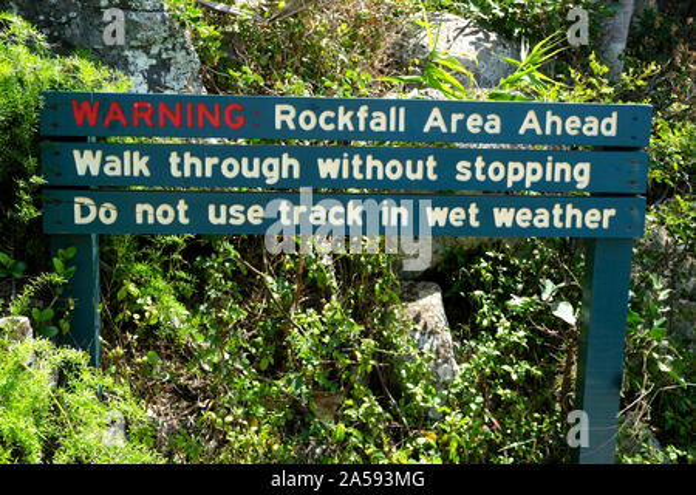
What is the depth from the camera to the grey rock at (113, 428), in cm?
299.8
